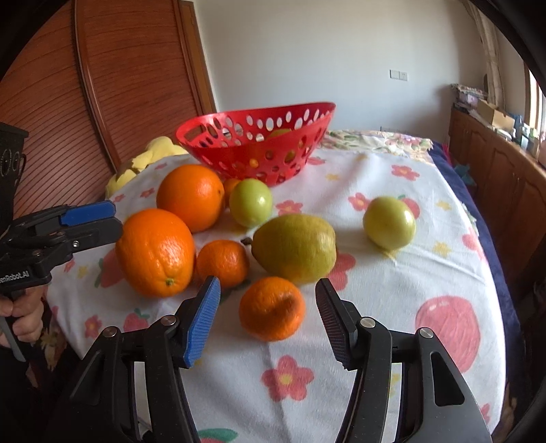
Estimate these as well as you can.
Of pixel (149, 97) and pixel (223, 195), the more distant from the viewpoint is pixel (149, 97).
The camera is separated from pixel (389, 353) by 2.1in.
Pixel (346, 148) sits 40.2in from the camera.
The camera's distance to pixel (323, 96) is greater than its distance to pixel (315, 156) by 51.8in.
